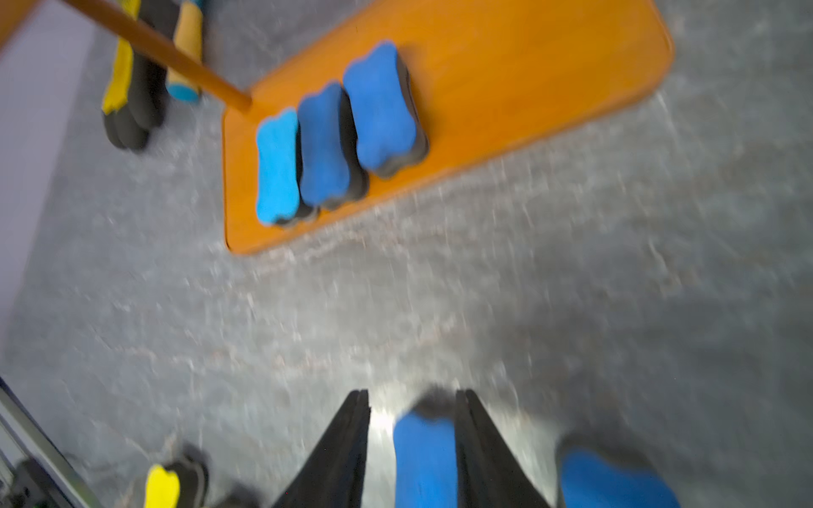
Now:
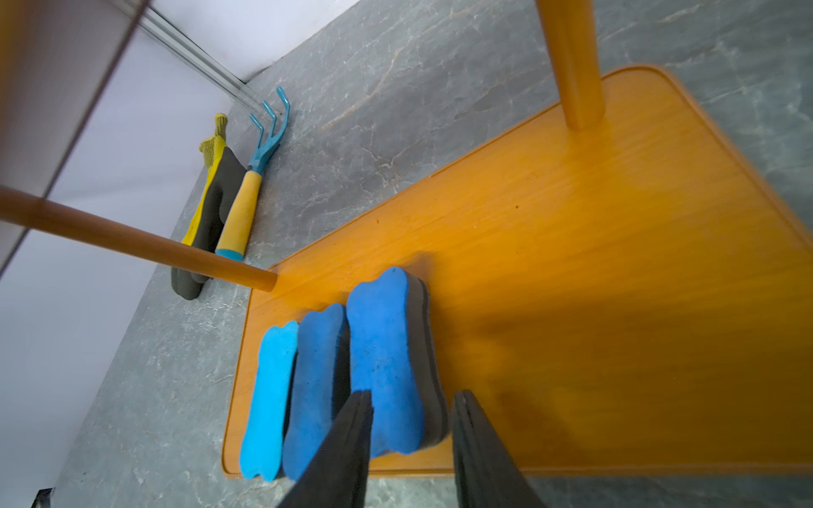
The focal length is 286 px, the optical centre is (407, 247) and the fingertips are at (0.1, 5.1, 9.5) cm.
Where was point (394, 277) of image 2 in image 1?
[385, 49]
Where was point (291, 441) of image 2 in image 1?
[307, 182]
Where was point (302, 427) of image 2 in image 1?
[316, 169]
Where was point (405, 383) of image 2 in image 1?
[400, 108]
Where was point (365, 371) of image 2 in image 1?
[367, 113]
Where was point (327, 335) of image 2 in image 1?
[328, 105]
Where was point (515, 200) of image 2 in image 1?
out of view
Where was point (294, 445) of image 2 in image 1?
[312, 182]
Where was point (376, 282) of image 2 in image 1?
[369, 56]
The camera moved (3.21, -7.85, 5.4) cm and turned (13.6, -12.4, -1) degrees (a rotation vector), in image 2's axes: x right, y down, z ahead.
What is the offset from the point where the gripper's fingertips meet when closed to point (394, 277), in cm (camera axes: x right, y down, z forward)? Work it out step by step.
Same point in image 1: (385, 49)
Lens distortion: small, but non-square pixels can throw off triangulation
Depth ~ 13.0 cm
Right of the camera = (x - centre x) * depth / focal length = (394 - 407) * 13.0 / 286 = -0.6 cm
Down from the camera = (y - centre y) * depth / focal length = (277 - 247) * 13.0 / 286 = 1.4 cm
Offset = (right, down, depth) - fingertips = (-0.6, 1.4, 13.0) - (0.1, 5.1, 9.5) = (-0.7, -3.7, 3.5) cm
Would the fingertips close on that exact spot? no
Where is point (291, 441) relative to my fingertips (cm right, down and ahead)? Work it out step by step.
Same point in image 1: (307, 182)
Lens distortion: small, but non-square pixels can throw off triangulation
Depth ~ 12.9 cm
Right of the camera ~ -5.3 cm
Down from the camera ~ 8.2 cm
Offset = (right, down, depth) - fingertips = (-5.3, 8.2, 12.9) - (0.1, 5.1, 9.5) = (-5.4, 3.1, 3.4) cm
Would the fingertips close on that exact spot? no
